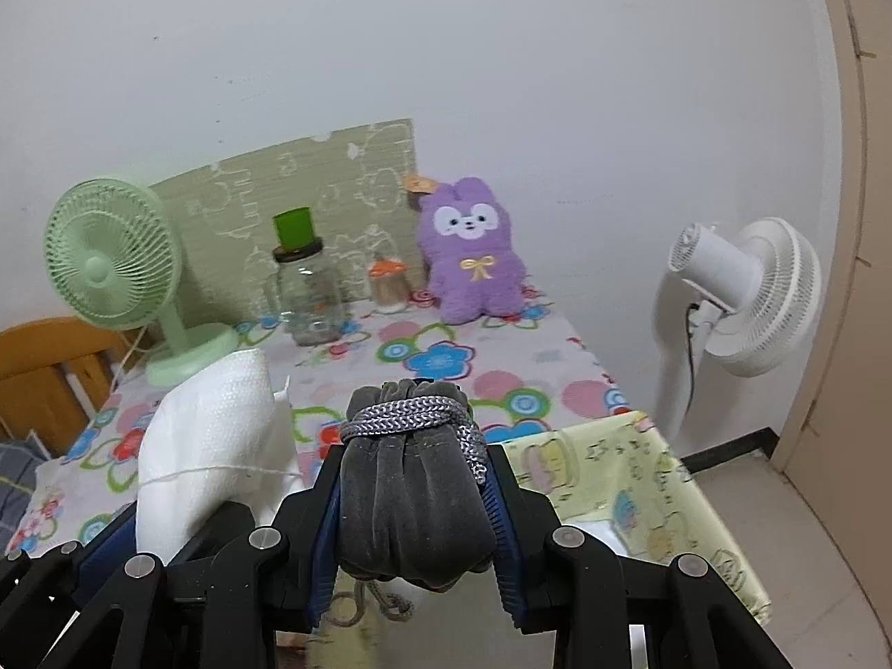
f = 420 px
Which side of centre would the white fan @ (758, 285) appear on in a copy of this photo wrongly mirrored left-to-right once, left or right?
left
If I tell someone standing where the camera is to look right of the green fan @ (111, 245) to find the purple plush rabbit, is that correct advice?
yes
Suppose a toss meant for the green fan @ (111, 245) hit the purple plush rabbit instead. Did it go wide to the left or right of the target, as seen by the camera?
right
